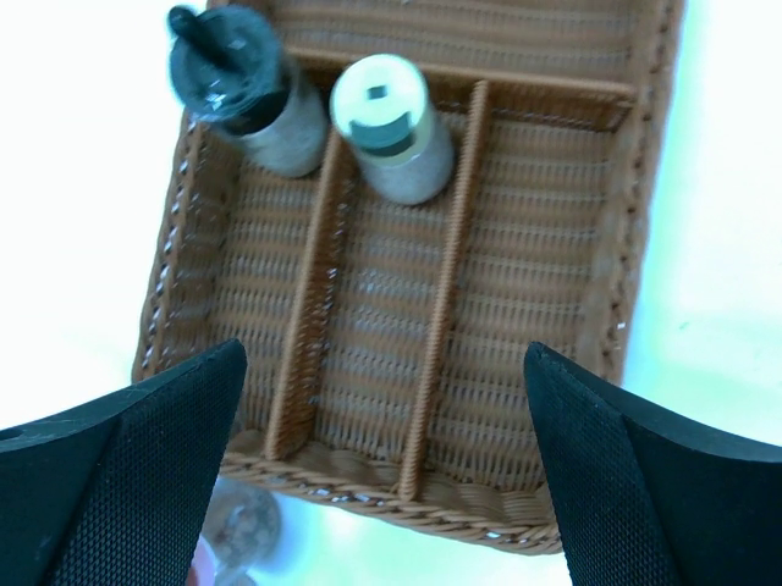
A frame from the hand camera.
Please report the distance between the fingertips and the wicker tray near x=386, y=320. 0.189 m
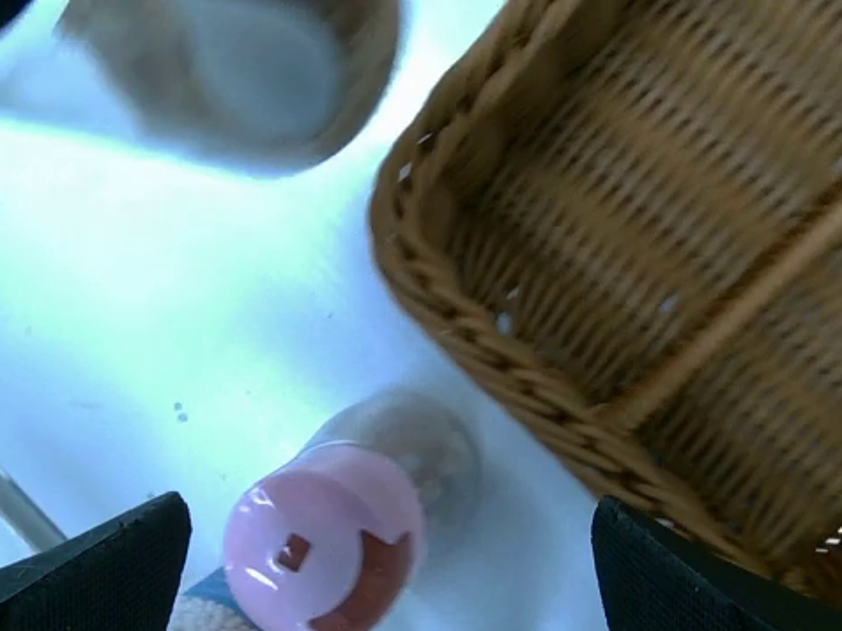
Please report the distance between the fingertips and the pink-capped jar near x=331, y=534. 0.027 m
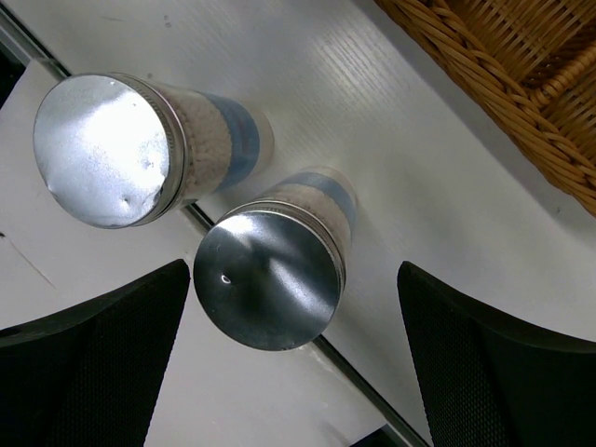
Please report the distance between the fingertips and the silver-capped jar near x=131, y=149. 0.075 m
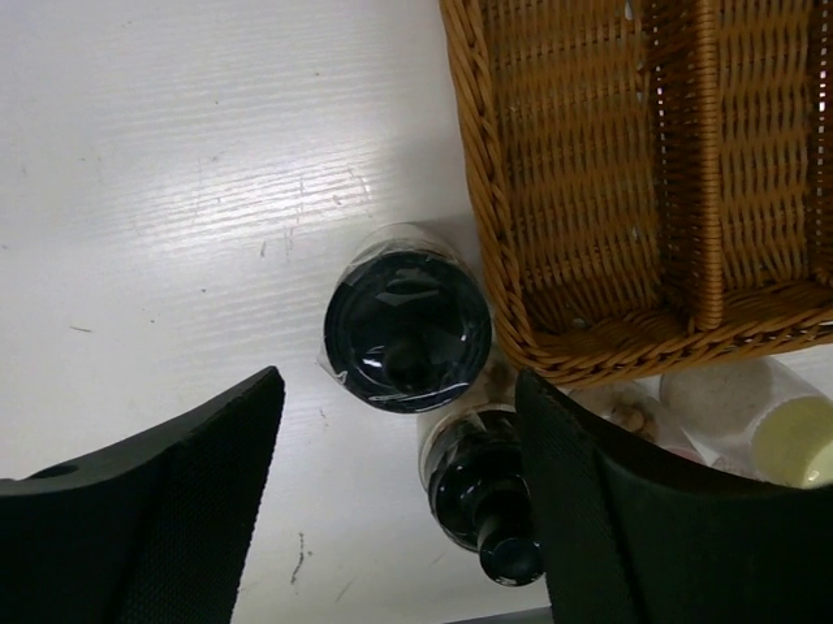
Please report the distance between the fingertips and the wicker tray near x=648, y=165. 0.203 m
